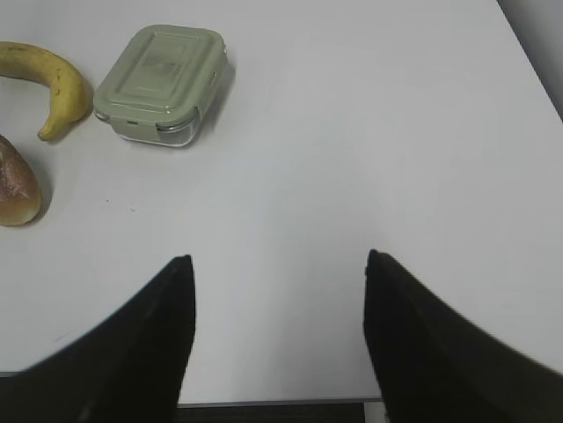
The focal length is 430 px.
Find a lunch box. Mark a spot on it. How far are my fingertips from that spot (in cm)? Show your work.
Where the fingertips would meet: pixel (279, 286), depth ≈ 12.1 cm
Lunch box: pixel (163, 81), depth ≈ 40.4 cm
Forward = object depth − fingertip depth = 40.4 − 12.1 = 28.3 cm
Right of the fingertips ≈ -11.1 cm
Down from the fingertips ≈ -13.1 cm
Total distance = √(forward² + right² + down²) = √(28.3² + (-11.1)² + (-13.1)²) = 33.1 cm
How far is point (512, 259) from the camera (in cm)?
35.4
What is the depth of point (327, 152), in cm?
42.1
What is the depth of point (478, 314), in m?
0.33
